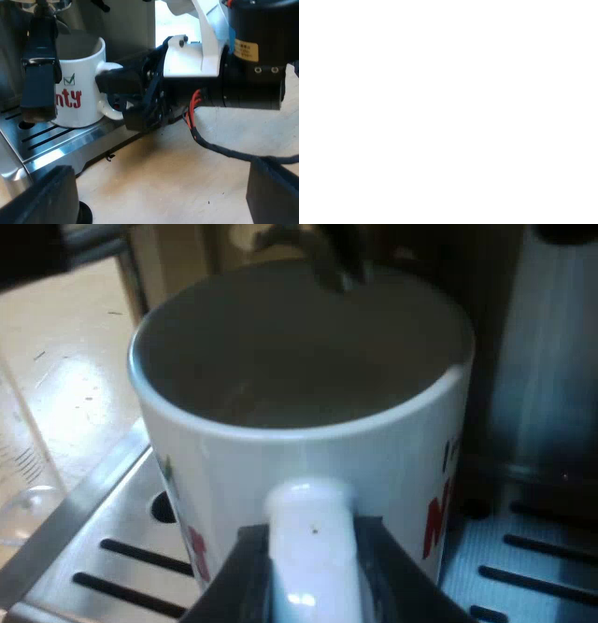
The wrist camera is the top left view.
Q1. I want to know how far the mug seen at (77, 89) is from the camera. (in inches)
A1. 12.2 in

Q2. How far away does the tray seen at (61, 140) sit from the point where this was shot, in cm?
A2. 33.6 cm

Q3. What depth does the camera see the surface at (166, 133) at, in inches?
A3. 17.4 in

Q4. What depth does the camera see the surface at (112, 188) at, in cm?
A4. 35.9 cm

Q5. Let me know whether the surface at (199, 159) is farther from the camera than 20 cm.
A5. Yes

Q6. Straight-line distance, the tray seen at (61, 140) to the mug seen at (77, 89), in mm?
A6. 68 mm

